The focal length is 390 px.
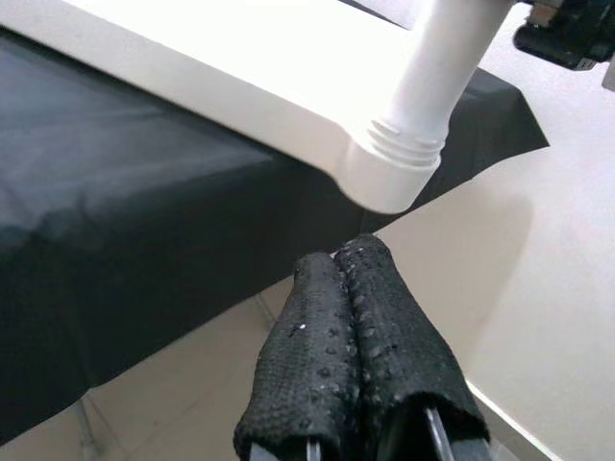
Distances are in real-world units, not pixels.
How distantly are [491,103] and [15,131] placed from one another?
20.62 inches

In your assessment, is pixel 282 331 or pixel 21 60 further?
pixel 21 60

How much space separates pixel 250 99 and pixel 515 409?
0.904 meters

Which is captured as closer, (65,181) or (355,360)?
(355,360)

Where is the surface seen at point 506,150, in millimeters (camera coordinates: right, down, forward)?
(283, -115, 559)

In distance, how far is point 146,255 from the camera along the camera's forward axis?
0.208 meters

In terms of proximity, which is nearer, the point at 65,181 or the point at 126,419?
the point at 65,181

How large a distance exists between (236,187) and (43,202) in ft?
0.326

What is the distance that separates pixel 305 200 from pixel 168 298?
0.113m

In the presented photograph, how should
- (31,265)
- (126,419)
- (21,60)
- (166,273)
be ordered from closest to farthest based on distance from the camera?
(31,265)
(166,273)
(21,60)
(126,419)

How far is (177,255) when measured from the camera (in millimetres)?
222

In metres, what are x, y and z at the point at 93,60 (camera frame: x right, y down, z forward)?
(-0.163, -0.129, 0.296)

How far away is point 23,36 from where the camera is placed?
0.307 metres

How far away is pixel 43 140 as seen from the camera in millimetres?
222

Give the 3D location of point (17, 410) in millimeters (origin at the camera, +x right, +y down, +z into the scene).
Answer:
(-142, 88, 193)

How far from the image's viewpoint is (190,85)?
0.280 metres

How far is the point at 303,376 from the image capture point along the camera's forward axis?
5.8 cm

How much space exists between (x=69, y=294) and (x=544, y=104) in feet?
2.237

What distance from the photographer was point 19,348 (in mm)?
182

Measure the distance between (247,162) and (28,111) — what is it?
0.135 m

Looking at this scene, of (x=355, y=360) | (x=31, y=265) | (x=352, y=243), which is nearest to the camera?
(x=355, y=360)

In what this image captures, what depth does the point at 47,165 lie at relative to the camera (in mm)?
208

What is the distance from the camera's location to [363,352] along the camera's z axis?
0.063 meters
